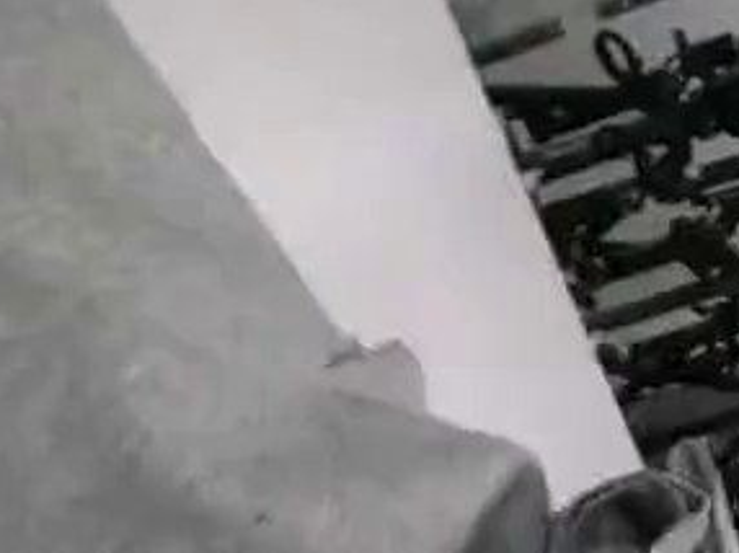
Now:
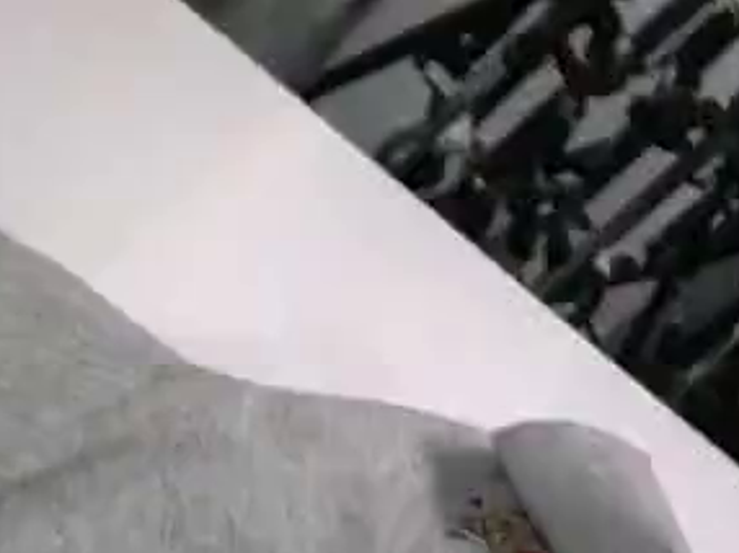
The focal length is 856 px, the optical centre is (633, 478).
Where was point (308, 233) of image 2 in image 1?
[462, 165]
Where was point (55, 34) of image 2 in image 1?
out of view
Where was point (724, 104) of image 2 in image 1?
out of view
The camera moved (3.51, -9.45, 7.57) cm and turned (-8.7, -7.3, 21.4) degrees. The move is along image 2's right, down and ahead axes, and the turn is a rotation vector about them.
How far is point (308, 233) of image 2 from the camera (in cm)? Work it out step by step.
Same point in image 1: (462, 165)
Lens distortion: small
With the camera's turn undone = (462, 165) rotated by (8.7, 7.3, -21.4) degrees = (434, 91)
Shift in y = 91 − 233 = -142 px
Pixels from centre = 91 − 478 = -387 px
Depth = (focal length × move down − pixels from centre × move ahead) ÷ shift = (856 × (-9.45) − (-387) × 7.57) ÷ (-142) = (-8089.2 − (-2929.59)) ÷ (-142) = -5159.61 ÷ (-142) = 36.3 cm
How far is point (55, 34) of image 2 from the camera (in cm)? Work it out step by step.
Same point in image 1: out of view, so can't triangulate
Depth ≈ 29.4 cm
